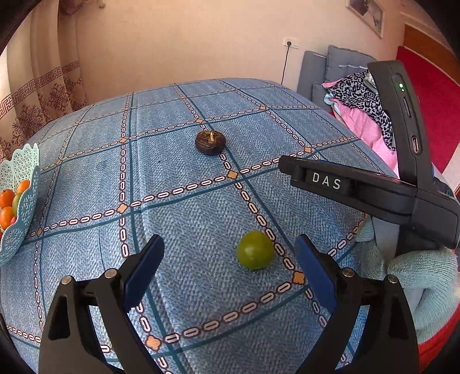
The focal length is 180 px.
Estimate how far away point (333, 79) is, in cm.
113.7
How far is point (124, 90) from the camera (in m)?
0.865
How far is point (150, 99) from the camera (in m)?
0.346
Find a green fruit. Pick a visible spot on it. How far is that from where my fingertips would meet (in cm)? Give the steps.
Where the fingertips would meet: at (227, 234), depth ≈ 13.1 cm
Green fruit: at (255, 250), depth ≈ 11.9 cm
Ahead = object depth − fingertip depth = 11.9 − 13.1 = -1.2 cm
Right of the fingertips ≈ 1.9 cm
Down from the fingertips ≈ 0.9 cm
Straight-line distance = √(ahead² + right² + down²) = √((-1.2)² + 1.9² + 0.9²) = 2.4 cm
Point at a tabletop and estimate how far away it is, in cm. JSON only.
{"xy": [178, 230], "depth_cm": 15.1}
